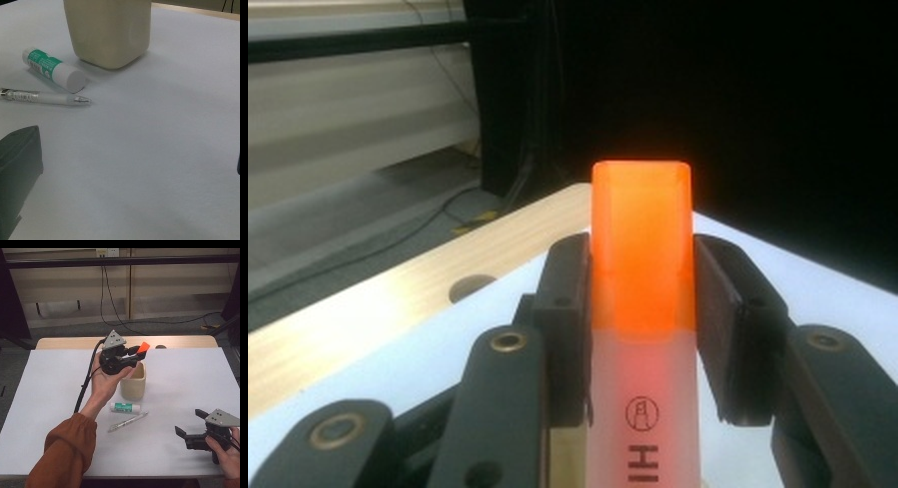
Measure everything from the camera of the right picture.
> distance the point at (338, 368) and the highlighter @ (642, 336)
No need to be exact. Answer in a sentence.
I'd say 13 in.
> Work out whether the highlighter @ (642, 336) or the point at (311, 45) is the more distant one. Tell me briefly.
The point at (311, 45).
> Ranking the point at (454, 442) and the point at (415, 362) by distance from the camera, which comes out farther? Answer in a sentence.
The point at (415, 362) is the more distant one.
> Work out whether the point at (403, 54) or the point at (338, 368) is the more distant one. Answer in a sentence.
I think the point at (403, 54).
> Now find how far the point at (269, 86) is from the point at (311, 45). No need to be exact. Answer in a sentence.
I get 17 in.
